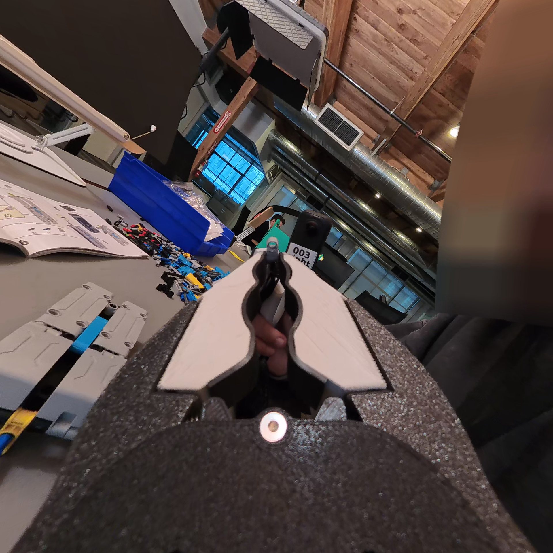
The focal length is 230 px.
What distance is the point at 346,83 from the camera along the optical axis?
3.454m

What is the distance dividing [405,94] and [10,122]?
4.554 metres

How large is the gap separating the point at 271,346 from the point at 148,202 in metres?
0.515

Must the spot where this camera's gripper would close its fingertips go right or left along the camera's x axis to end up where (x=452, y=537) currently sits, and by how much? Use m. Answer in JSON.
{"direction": "right", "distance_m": 0.029}

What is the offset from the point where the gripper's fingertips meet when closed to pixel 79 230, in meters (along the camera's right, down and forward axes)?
(-0.260, -0.046, 0.153)

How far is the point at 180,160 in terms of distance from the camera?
1.733m

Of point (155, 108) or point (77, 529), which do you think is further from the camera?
point (155, 108)

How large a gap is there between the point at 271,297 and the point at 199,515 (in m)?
0.162

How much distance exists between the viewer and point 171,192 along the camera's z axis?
21.92 inches

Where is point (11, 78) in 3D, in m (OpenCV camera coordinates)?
(-1.871, -1.399, 1.641)

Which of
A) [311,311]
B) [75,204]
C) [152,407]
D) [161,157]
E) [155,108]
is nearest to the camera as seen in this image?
[152,407]

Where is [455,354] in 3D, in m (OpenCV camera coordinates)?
(0.231, 0.101, 0.299)

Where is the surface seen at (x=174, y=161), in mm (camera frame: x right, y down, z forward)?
(-740, -829, 1677)

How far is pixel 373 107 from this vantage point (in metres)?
3.467

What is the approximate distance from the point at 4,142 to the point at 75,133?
10.6 centimetres

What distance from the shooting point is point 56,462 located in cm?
12.0

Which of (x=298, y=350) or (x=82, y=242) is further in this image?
(x=82, y=242)

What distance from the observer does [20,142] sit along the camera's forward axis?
1.360ft

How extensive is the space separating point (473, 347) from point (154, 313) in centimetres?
39.8

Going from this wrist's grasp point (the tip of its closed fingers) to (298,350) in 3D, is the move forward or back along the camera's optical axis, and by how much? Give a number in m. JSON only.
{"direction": "back", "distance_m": 0.079}

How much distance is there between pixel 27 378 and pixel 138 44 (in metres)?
0.605

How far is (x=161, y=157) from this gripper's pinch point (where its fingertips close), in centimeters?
56.7

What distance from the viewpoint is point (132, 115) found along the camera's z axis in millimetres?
467

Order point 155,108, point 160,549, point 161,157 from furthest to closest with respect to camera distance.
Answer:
point 161,157, point 155,108, point 160,549

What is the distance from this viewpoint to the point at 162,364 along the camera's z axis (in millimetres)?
69

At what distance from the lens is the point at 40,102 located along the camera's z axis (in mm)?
2364

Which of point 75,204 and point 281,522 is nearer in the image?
point 281,522
